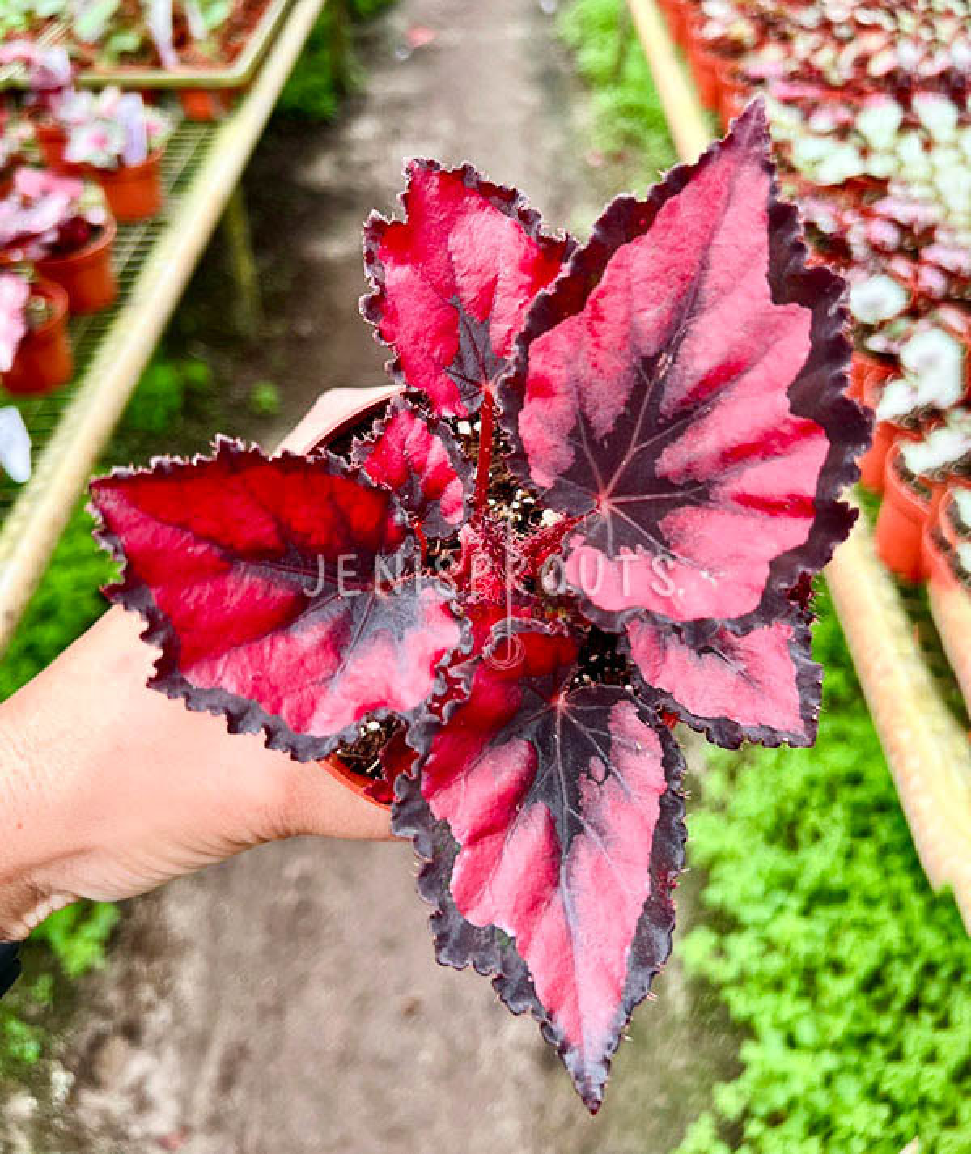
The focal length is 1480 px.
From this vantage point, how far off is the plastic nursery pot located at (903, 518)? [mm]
1019

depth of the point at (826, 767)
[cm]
117.9

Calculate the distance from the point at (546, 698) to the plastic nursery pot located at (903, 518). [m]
0.492

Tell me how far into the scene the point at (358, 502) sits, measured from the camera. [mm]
593

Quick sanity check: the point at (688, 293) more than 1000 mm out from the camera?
no

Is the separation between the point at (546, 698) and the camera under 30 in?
yes

